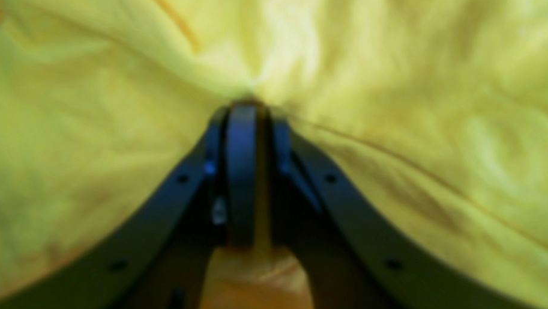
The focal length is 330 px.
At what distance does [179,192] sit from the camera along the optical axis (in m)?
0.076

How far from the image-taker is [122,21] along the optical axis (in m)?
0.108

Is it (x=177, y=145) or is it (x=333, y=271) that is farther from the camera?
(x=177, y=145)

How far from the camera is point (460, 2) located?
0.108 m

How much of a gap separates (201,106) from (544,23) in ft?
0.370

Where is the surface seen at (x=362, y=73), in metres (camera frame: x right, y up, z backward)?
(0.030, 0.028, -0.112)

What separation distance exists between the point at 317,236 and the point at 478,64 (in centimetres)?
8.0

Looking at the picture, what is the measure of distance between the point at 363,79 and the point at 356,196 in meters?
0.052

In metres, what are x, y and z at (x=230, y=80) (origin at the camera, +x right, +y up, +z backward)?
(-0.015, 0.025, -0.108)

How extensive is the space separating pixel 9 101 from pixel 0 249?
0.175ft

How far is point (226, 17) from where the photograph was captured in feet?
0.356

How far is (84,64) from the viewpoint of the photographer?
113 millimetres

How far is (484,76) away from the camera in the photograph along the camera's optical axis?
11.0 centimetres

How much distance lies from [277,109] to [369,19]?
0.043 meters

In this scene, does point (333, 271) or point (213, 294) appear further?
point (213, 294)

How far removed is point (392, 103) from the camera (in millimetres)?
113

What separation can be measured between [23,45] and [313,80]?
0.103 metres

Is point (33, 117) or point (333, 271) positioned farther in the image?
point (33, 117)

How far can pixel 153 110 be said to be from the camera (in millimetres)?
114

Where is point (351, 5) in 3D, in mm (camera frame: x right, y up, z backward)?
(26, 50, -110)

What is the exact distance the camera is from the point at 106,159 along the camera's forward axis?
4.49 inches
